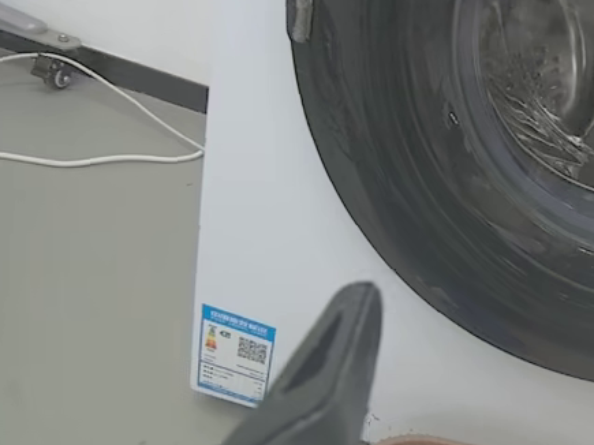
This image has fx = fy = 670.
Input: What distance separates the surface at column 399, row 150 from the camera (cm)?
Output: I'd say 46.9 cm.
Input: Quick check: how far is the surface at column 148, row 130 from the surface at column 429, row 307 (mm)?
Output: About 760 mm, straight-line.
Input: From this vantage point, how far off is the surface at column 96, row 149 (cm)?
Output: Approximately 113.7 cm.
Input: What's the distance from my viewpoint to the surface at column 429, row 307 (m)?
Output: Its depth is about 0.557 m.
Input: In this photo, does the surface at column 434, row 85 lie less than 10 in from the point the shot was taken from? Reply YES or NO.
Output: NO.
